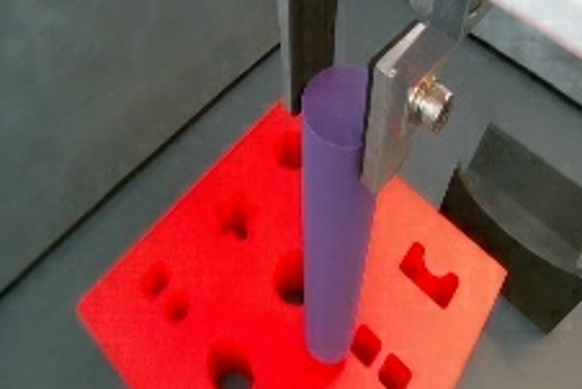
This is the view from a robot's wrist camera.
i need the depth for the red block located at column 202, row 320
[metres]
0.281m
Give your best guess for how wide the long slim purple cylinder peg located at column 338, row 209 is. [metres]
0.031m
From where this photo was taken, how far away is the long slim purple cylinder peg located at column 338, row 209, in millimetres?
172mm
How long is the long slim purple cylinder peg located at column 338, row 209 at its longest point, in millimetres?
152mm
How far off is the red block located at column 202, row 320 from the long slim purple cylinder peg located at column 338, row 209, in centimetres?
15.2cm
